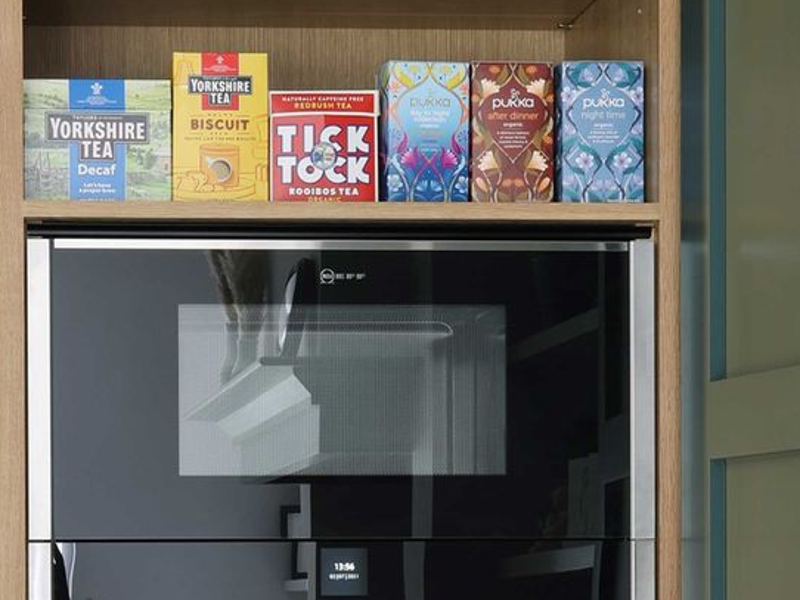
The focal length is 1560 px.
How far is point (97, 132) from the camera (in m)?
1.572
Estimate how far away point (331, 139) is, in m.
1.588
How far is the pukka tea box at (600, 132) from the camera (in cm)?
159.6
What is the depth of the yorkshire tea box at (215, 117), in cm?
158.7
